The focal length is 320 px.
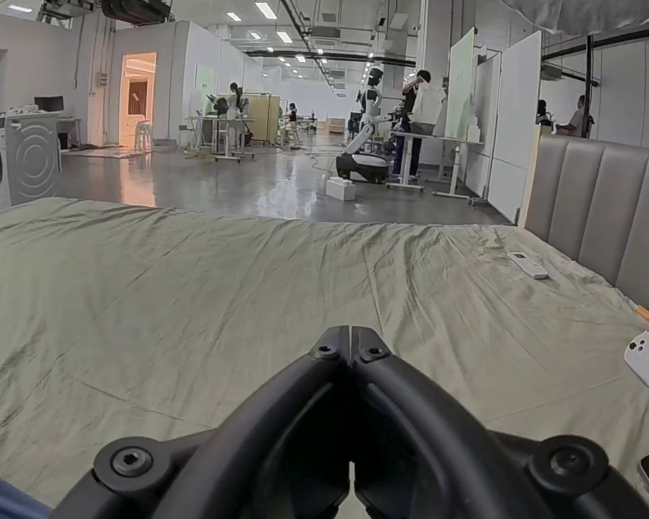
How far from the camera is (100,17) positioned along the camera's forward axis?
4.665m

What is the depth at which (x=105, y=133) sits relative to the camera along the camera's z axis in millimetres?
6101

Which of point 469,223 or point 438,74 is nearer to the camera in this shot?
point 469,223

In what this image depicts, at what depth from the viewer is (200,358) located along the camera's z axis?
42.7cm

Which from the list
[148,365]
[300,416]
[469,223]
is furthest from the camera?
[469,223]

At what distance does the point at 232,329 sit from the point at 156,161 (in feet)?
18.303

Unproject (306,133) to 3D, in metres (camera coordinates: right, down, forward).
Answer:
(-0.446, -2.917, 7.012)

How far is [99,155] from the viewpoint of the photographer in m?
5.205

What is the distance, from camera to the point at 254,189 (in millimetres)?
3589

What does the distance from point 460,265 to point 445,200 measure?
3.097 meters

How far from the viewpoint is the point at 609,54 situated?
467.0 centimetres

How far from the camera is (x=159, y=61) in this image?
5.667 m

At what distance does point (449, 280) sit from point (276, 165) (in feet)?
15.825

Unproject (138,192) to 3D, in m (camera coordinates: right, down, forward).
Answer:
(-2.143, -0.669, 3.217)

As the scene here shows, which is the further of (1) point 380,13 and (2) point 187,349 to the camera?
(1) point 380,13

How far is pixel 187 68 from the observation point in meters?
5.815

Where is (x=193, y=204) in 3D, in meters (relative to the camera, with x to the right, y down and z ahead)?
(-1.283, -0.493, 2.934)

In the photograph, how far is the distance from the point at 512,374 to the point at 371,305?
0.276 m

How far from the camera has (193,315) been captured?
518 millimetres

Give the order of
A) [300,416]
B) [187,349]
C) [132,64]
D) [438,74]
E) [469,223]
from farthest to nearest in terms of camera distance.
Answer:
[132,64] → [438,74] → [469,223] → [187,349] → [300,416]

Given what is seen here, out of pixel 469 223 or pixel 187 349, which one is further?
pixel 469 223

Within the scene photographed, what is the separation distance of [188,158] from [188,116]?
173.1 centimetres

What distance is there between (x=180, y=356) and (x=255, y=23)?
843.6 centimetres
